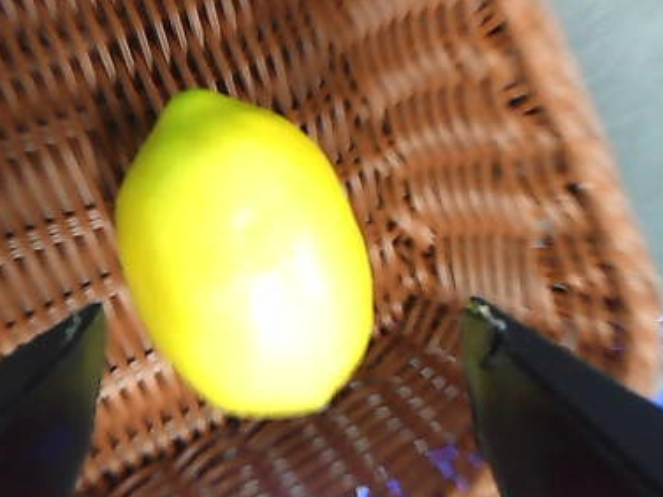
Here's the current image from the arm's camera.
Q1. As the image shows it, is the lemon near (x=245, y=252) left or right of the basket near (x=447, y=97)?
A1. left

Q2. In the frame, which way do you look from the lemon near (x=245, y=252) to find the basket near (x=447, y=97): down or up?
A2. up

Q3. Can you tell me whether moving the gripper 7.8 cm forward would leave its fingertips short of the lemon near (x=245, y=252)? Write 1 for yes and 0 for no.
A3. 0

